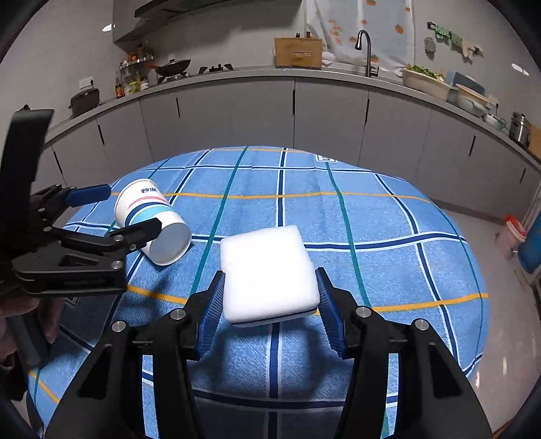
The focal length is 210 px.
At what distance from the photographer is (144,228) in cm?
13.8

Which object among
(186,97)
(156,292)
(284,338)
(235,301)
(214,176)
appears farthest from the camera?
(186,97)

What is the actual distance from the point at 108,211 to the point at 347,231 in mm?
341

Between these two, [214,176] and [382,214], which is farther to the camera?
[214,176]

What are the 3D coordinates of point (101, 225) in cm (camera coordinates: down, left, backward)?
(0.7, 24.3, -23.5)

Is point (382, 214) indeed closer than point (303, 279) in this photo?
No

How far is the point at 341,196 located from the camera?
26.4 cm

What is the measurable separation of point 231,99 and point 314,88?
52.0cm

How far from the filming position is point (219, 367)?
0.405 ft

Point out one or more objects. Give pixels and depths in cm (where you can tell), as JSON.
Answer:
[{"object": "white sponge", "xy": [267, 274], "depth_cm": 11.5}, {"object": "red-lidded bin", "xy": [512, 236]}]

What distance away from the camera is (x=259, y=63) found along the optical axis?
4.547ft

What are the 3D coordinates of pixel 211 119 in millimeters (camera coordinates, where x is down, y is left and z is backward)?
(-697, 380, -1269)

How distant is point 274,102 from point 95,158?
1.27m

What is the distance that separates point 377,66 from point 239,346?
1819 millimetres

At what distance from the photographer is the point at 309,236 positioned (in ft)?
0.73

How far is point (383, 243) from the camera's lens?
202 millimetres

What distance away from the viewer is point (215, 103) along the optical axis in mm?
1188

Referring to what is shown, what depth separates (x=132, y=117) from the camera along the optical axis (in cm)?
125.8
